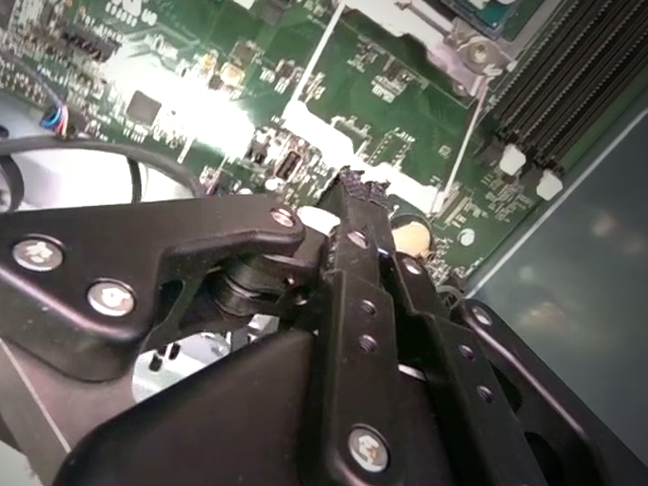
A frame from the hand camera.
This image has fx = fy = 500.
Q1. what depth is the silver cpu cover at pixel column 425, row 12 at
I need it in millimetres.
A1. The picture puts the silver cpu cover at pixel column 425, row 12 at a depth of 173 millimetres.

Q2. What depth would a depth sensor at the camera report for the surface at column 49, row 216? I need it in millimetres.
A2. In this image, the depth of the surface at column 49, row 216 is roughly 76 millimetres.

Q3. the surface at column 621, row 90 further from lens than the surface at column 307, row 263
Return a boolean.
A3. true

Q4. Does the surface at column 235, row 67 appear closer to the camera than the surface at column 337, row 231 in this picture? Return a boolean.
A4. false

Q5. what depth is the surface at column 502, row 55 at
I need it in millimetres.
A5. The range from the camera to the surface at column 502, row 55 is 183 millimetres.

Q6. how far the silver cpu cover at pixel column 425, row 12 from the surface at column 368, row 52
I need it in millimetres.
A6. Going straight from the silver cpu cover at pixel column 425, row 12 to the surface at column 368, row 52 covers 25 millimetres.

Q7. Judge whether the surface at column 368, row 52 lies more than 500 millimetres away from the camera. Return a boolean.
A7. false

